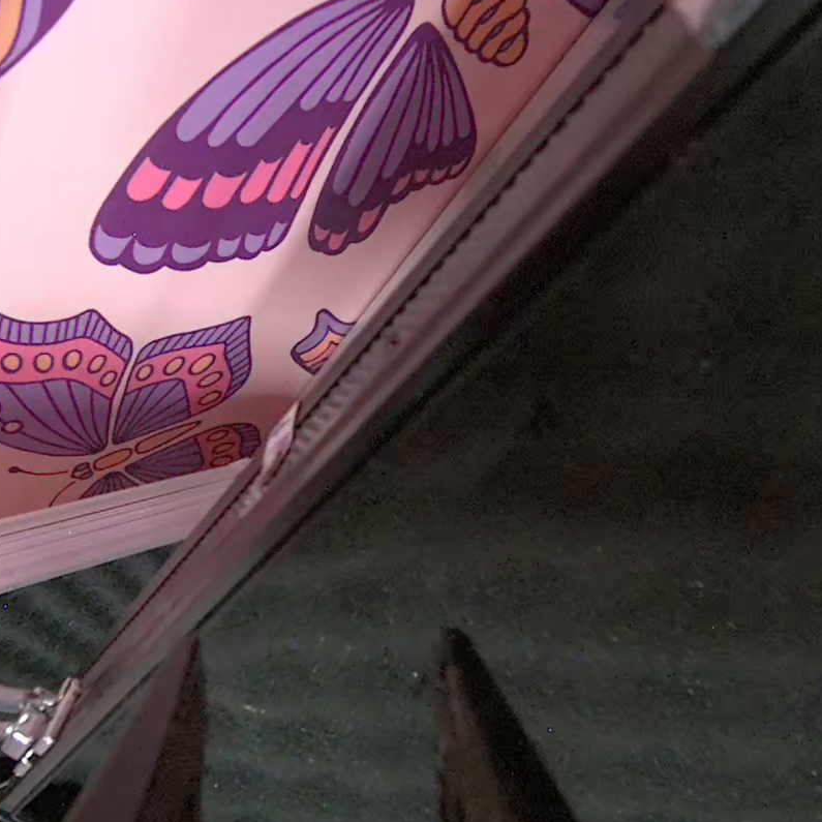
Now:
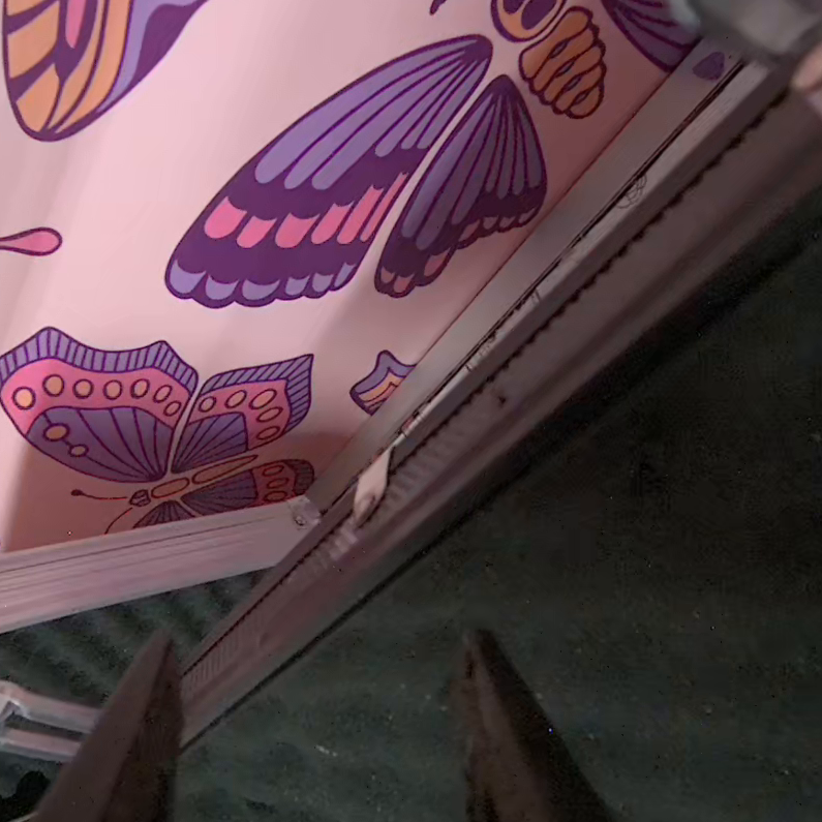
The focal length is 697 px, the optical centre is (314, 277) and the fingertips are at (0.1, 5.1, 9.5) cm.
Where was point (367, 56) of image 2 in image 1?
[286, 5]
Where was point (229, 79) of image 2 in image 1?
[140, 31]
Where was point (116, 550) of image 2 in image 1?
[51, 525]
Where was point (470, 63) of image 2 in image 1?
[393, 11]
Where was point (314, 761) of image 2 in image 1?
[244, 720]
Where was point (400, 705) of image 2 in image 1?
[322, 658]
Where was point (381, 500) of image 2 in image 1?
[286, 454]
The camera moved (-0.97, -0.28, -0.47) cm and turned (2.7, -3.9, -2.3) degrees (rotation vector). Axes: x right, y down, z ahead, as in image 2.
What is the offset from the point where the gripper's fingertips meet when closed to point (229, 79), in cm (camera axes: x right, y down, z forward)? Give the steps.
Same point in image 1: (140, 31)
Lens distortion: small
Without the rotation = (140, 31) rotated by (-2.7, 3.9, 2.3) degrees = (201, 65)
Parallax in x = 201 - 229 = -28 px
Pixels from centre = 201 - 314 = -113 px
Depth = (focal length * move right - pixels from centre * move ahead) / parallax = (697 * (-0.97) - (-113) * (-0.47)) / (-28) = (-676.09 - 53.11) / (-28) = -729.2 / (-28) = 26.0 cm
Right of the camera ≈ -3.2 cm
Down from the camera ≈ -6.9 cm
Offset = (right, down, depth) - fingertips = (-3.2, -6.9, 26.0) - (0.1, 5.1, 9.5) = (-3.3, -12.0, 16.5) cm
Would closing now pinch that exact spot? no
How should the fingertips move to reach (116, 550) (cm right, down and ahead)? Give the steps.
Same point in image 1: (51, 525)
Lens distortion: small
Without the rotation = (51, 525) rotated by (-2.7, 3.9, 2.3) degrees = (90, 546)
Parallax in x = 90 - 116 = -26 px
Pixels from centre = 90 - 314 = -224 px
Depth = (focal length * move right - pixels from centre * move ahead) / parallax = (697 * (-0.97) - (-224) * (-0.47)) / (-26) = (-676.09 - 105.28) / (-26) = -781.37 / (-26) = 30.1 cm
Right of the camera ≈ -8.5 cm
Down from the camera ≈ 11.0 cm
Offset = (right, down, depth) - fingertips = (-8.5, 11.0, 30.1) - (0.1, 5.1, 9.5) = (-8.6, 5.9, 20.6) cm
Would closing now pinch that exact spot? no
